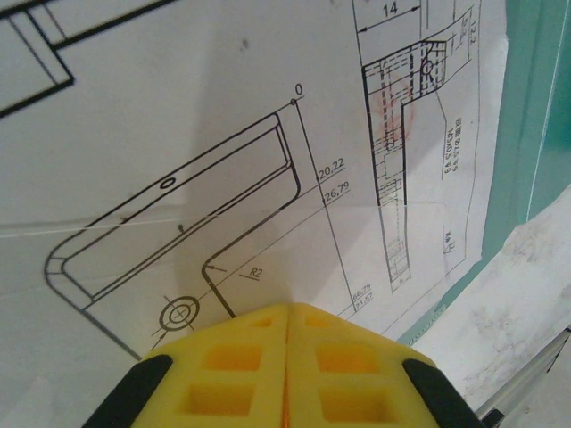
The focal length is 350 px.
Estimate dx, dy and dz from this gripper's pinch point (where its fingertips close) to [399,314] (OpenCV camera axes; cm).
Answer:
(4.3, 0.9, 3.7)

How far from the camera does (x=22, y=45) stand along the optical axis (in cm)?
4.0

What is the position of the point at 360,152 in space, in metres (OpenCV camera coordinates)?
(0.018, -0.014, 0.083)

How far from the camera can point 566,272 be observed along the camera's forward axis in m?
0.29

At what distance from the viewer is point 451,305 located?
0.529 feet

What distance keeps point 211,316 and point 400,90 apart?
6.8 cm

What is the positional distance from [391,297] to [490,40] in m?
0.08

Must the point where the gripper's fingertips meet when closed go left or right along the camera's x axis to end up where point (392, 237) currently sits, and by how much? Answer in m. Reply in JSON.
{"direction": "right", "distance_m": 0.032}

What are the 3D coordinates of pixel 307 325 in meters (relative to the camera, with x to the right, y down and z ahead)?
(0.005, 0.025, 0.077)

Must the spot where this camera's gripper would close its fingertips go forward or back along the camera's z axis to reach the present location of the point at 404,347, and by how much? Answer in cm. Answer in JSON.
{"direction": "back", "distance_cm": 2.6}

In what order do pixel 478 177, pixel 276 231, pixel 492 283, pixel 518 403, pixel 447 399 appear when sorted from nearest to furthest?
1. pixel 447 399
2. pixel 276 231
3. pixel 478 177
4. pixel 492 283
5. pixel 518 403

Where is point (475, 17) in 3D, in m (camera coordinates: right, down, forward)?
(0.048, -0.049, 0.087)

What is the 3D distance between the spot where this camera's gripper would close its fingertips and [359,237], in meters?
0.03

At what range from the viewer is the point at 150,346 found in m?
0.07

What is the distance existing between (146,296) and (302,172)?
39mm

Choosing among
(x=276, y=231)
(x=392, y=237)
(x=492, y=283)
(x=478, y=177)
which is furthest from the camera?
(x=492, y=283)

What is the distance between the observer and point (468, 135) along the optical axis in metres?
0.11

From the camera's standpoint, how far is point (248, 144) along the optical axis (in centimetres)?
6.4

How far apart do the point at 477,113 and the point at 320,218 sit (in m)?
0.07

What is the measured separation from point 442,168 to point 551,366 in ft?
1.94

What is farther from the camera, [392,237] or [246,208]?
[392,237]

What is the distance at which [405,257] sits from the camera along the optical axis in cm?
11.6

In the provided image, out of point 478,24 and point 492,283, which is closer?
point 478,24

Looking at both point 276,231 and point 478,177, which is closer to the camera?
point 276,231

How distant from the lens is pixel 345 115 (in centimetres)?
7.5

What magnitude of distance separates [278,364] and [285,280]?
1.02 inches

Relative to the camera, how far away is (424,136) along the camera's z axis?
0.10 m
